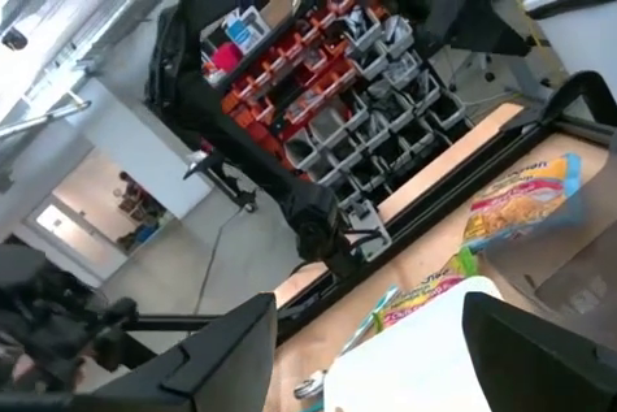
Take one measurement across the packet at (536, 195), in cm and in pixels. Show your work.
True span ≈ 13.4 cm
Edge pixels: (467, 225), (579, 177)
Span in pixels = √((579 - 467)² + (225 - 177)²) = 122 px
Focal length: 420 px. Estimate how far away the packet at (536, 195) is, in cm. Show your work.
Depth = focal length × true span / span in pixels = 420 × 13.4 / 122 = 46.1 cm
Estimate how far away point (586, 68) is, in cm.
184.8
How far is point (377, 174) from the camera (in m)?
2.307
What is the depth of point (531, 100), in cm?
242.5
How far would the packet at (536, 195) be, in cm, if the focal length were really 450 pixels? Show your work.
Depth = focal length × true span / span in pixels = 450 × 13.4 / 122 = 49.4 cm
